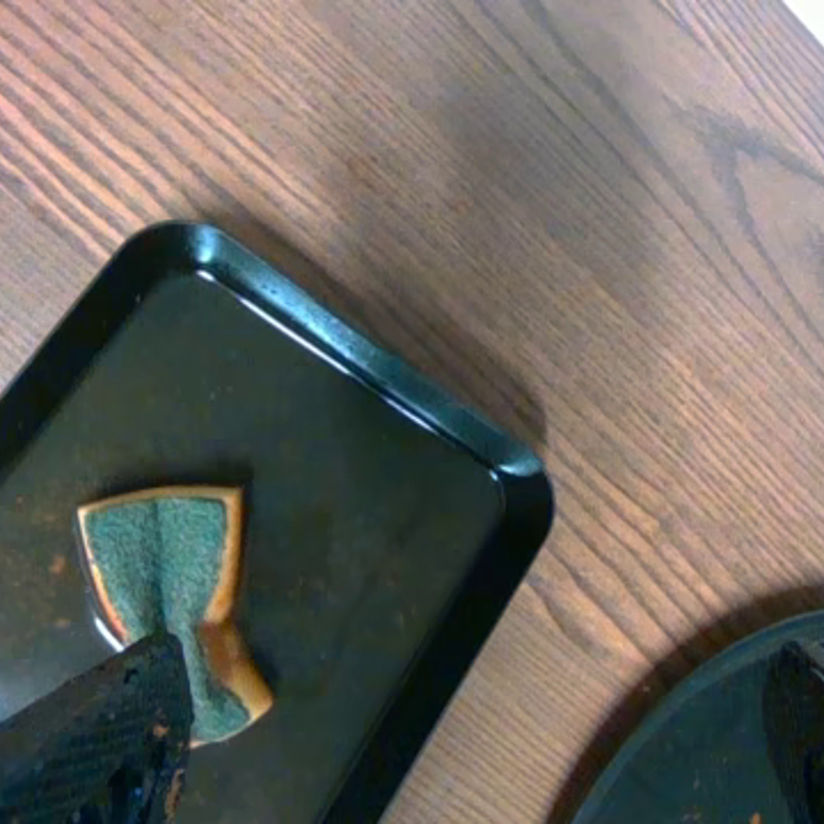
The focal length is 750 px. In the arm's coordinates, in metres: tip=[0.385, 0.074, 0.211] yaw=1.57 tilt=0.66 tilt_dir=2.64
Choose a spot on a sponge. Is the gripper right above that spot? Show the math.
Sponge: at (156, 534)
Where the gripper would land: (285, 551)
Offset right in the picture ~ -0.047 m
Offset up in the picture ~ 0.009 m
Picture right, in the arm's axes = (cos(yaw), sin(yaw)) = (cos(1.57), sin(1.57)) = (0.001, 1.000)
Picture up, in the arm's axes = (-sin(yaw), cos(yaw)) = (-1.000, 0.001)
Move = offset right * picture right + offset up * picture up = -0.047 * (0.001, 1.000) + 0.009 * (-1.000, 0.001) = (-0.009, -0.047) m
New position = tip + move = (0.385, 0.074) + (-0.009, -0.047) = (0.376, 0.027) m
Distance to move = sqrt((-0.009)**2 + (-0.047)**2) = 0.048 m
Lined up (within 0.02 m)? 0.048 >= 0.02, so no
